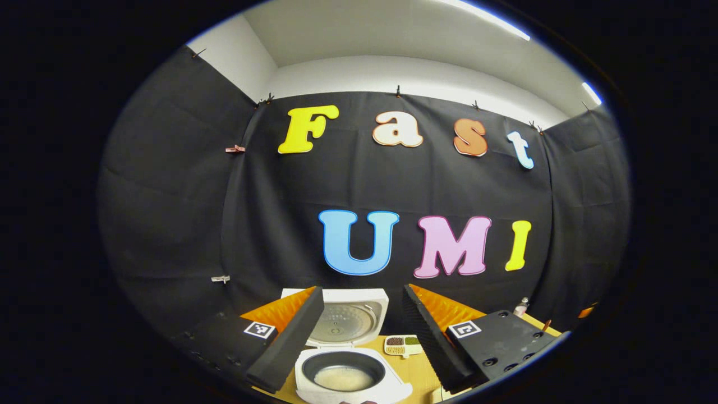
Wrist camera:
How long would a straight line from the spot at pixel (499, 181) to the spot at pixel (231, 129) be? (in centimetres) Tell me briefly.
Somewhere around 140.9 cm.
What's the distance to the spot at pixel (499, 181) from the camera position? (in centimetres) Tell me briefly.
68.2 cm from the camera.
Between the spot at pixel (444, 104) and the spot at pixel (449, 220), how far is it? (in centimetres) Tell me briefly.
My estimate is 70.3 cm.
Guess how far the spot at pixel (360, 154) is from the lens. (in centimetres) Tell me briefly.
I'd estimate 76.6 cm.
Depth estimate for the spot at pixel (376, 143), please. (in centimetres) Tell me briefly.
About 77.0 cm.
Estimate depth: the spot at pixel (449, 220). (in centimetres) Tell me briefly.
Roughly 69.3 cm from the viewpoint.
